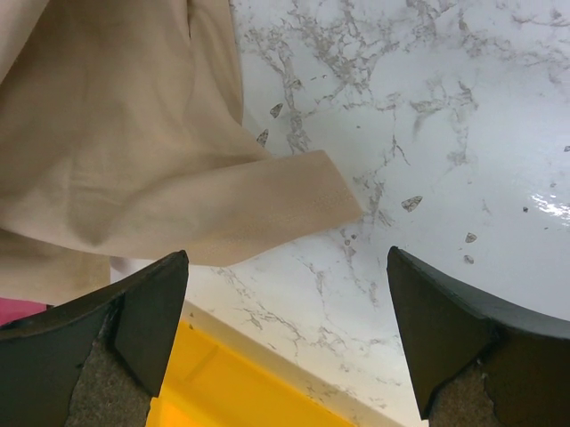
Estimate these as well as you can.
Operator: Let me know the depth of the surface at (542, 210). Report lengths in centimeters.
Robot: 15.9cm
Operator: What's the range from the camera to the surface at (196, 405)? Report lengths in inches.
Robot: 8.7in
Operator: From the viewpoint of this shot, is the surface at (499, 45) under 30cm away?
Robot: yes
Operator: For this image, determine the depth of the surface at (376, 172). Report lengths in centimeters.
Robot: 18.6cm
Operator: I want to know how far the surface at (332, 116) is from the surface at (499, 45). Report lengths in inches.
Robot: 3.1in
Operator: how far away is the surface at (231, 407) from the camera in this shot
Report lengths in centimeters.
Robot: 22.8cm
